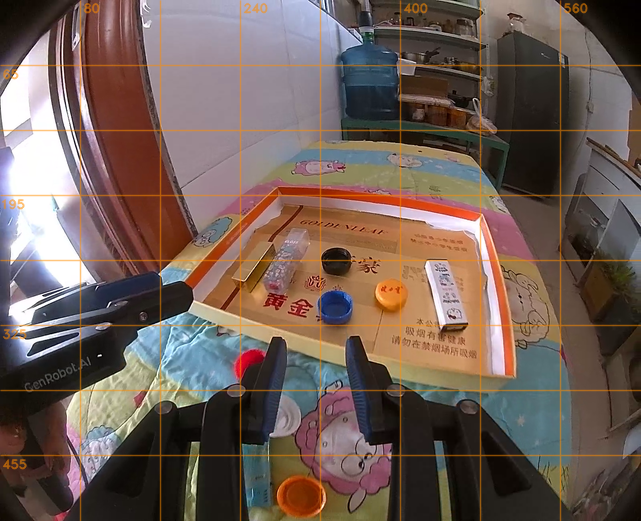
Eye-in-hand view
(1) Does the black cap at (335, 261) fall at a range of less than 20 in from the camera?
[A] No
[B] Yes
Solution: [B]
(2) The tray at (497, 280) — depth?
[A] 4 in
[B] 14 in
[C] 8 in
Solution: [C]
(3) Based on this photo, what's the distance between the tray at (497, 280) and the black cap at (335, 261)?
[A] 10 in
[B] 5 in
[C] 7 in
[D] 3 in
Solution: [C]
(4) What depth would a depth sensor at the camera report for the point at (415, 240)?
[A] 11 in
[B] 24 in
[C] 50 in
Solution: [A]
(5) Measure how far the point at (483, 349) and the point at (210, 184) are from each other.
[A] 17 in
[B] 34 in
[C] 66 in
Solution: [A]
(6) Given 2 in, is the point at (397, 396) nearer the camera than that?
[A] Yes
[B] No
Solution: [B]
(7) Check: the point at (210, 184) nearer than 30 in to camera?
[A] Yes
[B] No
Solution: [A]
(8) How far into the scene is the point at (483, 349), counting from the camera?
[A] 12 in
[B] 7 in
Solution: [B]
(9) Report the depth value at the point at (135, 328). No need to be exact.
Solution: 4 in
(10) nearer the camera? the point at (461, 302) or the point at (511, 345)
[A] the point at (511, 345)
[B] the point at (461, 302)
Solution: [A]
